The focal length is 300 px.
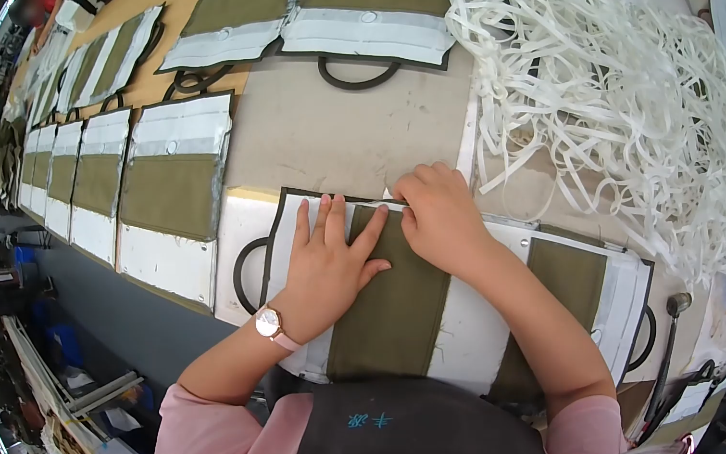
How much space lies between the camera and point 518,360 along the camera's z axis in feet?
1.00

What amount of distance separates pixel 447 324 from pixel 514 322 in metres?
0.09

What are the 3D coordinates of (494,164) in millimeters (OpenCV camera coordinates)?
(157, -75, 325)

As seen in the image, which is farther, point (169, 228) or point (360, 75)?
point (169, 228)

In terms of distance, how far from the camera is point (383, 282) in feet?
1.10

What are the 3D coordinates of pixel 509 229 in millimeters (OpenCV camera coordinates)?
(170, 2, 316)

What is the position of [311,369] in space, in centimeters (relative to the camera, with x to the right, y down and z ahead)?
(-6.7, 18.1, 34.3)

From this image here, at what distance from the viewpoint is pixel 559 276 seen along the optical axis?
305mm

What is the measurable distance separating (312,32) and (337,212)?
0.27 m

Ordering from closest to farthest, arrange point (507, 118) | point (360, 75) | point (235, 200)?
point (507, 118) < point (360, 75) < point (235, 200)

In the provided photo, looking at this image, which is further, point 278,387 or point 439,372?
point 278,387

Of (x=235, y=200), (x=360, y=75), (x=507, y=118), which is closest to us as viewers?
(x=507, y=118)

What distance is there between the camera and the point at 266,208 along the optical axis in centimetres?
36.9

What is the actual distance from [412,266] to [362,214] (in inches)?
3.27

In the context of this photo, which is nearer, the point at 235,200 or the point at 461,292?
the point at 461,292

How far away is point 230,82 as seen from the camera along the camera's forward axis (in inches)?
15.04

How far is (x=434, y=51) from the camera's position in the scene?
0.32 meters

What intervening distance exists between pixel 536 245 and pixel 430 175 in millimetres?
158

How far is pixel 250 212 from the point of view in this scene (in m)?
0.37

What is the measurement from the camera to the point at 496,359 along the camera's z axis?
310 millimetres

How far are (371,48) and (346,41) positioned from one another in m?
0.04

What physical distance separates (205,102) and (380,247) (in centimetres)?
33.3

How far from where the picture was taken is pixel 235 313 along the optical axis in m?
0.37
